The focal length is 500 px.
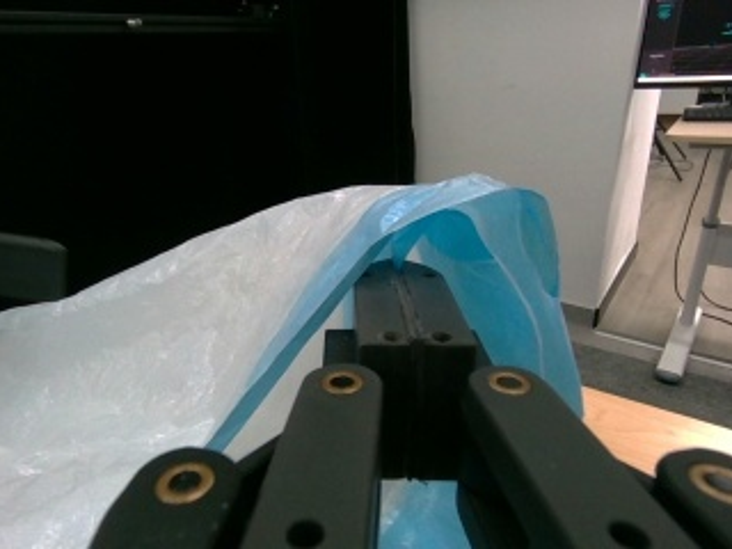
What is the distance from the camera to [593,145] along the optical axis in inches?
63.97

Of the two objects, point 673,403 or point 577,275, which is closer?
point 673,403

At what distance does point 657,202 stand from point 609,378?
196.0 centimetres

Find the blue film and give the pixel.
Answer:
(490, 245)

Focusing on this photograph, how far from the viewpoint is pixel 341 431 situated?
62mm

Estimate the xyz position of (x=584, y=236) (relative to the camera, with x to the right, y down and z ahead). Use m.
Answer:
(0.751, -0.130, 1.735)

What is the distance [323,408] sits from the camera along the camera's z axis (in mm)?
66

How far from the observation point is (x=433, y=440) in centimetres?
8.3

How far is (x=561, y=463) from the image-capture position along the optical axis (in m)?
0.058

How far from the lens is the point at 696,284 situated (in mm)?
1654

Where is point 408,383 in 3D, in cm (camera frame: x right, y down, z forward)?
(0.7, 1.8, 8.1)

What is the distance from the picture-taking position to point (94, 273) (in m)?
1.206

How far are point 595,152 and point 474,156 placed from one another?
1.339 feet

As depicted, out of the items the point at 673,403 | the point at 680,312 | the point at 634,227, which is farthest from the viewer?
the point at 634,227

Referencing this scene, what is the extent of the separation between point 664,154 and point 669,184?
2.321 ft

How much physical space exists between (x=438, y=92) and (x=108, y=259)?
4.122ft

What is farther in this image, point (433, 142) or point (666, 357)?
point (433, 142)

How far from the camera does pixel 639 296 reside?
197.2cm
